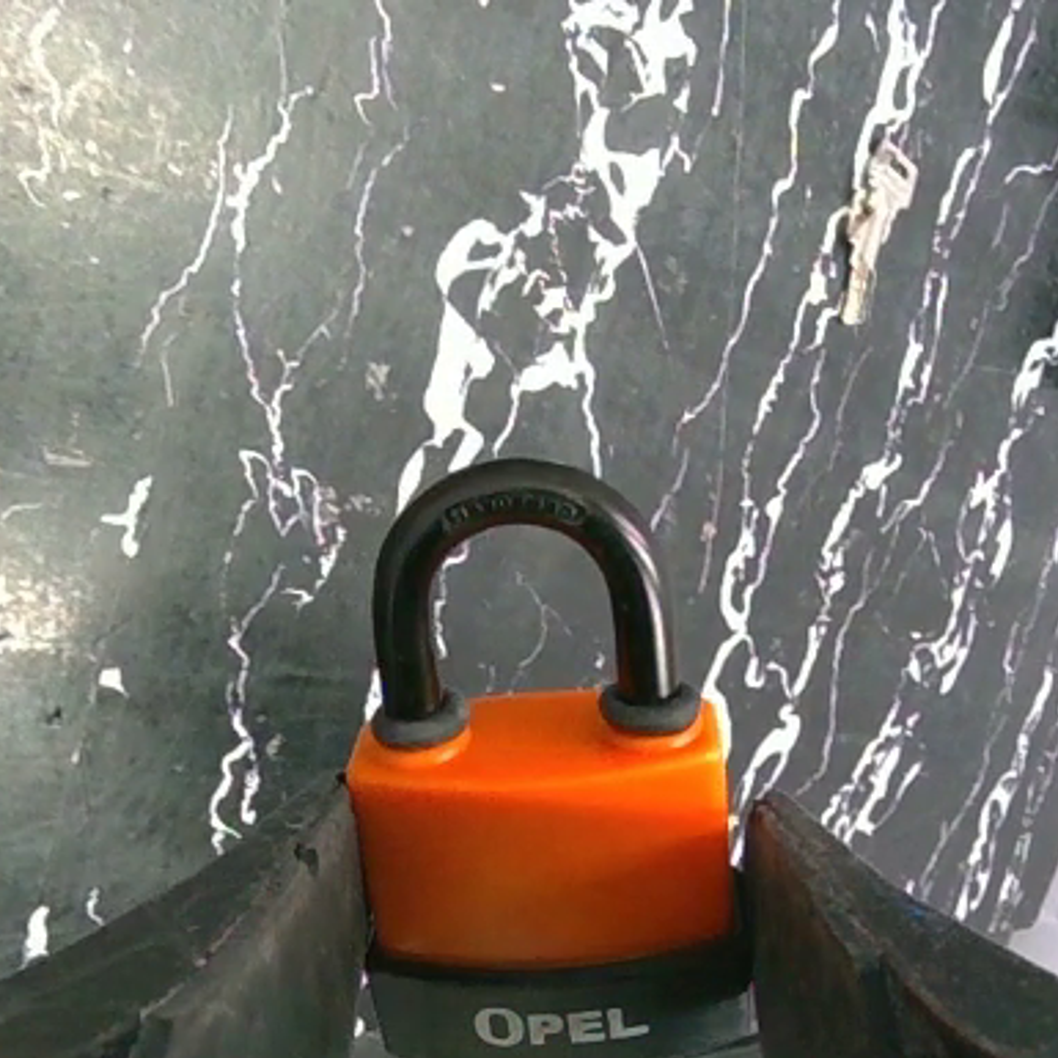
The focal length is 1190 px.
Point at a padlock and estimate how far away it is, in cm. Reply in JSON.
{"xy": [542, 839], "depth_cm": 12.6}
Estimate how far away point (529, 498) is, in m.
0.122
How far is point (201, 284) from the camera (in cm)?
23.2
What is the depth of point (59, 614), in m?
0.234
